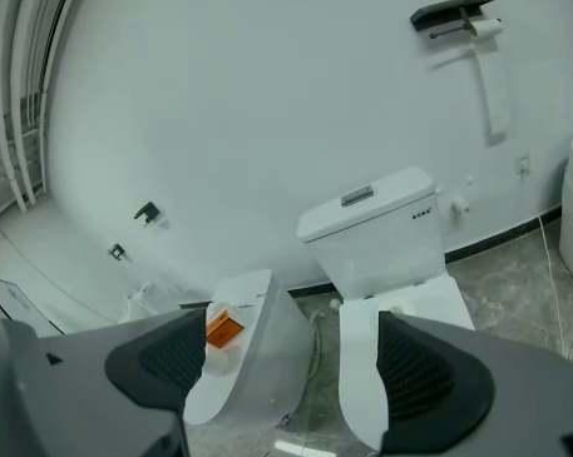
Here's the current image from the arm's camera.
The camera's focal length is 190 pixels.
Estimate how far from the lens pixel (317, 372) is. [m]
~0.847 metres.
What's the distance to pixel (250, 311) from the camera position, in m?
~0.733 metres.
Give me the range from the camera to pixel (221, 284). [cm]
~99.3 centimetres.
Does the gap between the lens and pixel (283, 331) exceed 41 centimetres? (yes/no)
Yes.
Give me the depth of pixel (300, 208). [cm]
~88.1 centimetres.
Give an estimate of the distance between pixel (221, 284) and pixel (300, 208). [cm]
~59.6 centimetres.
